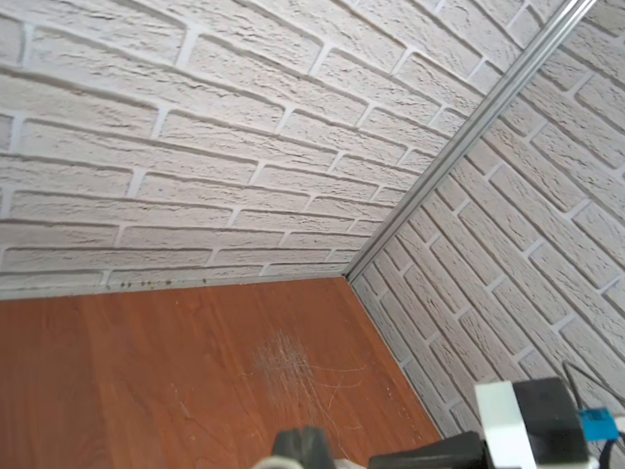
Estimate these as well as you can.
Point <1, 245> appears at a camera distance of 46.3 centimetres.
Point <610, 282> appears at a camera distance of 62.0 centimetres.
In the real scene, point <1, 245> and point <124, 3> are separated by 32.4 centimetres, point to point.
